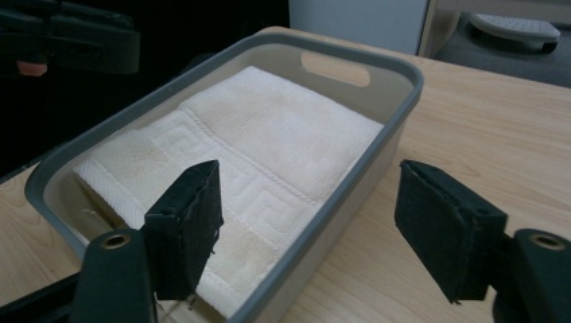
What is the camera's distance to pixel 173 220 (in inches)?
2.56

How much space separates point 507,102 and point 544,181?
0.388ft

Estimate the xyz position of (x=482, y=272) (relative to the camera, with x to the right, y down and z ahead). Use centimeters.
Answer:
(4.6, 2.6, 6.8)

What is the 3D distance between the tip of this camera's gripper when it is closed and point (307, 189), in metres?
0.10

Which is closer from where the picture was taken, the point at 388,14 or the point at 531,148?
the point at 531,148

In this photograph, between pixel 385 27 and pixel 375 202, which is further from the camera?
pixel 385 27

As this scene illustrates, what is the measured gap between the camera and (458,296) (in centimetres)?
7.0

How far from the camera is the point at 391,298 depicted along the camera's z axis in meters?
0.20

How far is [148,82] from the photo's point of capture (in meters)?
0.97

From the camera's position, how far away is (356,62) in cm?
27.6

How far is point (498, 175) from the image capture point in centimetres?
26.5

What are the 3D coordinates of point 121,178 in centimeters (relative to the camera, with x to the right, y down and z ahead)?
(-12.0, 1.3, 21.5)

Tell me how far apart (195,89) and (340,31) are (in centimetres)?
131.6

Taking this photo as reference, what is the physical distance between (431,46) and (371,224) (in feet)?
4.59

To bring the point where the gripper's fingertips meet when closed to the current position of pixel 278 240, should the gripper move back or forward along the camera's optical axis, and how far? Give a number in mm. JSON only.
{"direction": "forward", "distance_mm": 79}

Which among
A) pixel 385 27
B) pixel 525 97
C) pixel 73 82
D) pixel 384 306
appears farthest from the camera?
pixel 385 27

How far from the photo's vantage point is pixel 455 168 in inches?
10.86

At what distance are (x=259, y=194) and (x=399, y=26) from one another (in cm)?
132.2

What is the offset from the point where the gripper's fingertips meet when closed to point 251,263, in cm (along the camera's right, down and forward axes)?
(-3.0, 5.7, 7.1)

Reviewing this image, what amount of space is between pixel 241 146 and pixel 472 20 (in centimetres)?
177.2

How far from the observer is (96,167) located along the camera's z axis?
0.712 feet

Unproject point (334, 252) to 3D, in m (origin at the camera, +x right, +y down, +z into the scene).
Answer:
(0.039, 0.072, 0.231)

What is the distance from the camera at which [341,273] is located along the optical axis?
0.718ft

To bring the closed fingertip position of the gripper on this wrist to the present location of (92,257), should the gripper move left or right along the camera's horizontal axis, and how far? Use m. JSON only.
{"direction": "left", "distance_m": 0.048}

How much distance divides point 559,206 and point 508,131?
9.5 centimetres

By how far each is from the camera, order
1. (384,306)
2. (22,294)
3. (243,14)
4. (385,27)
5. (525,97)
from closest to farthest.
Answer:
(384,306) < (22,294) < (525,97) < (243,14) < (385,27)

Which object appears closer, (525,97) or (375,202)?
(375,202)
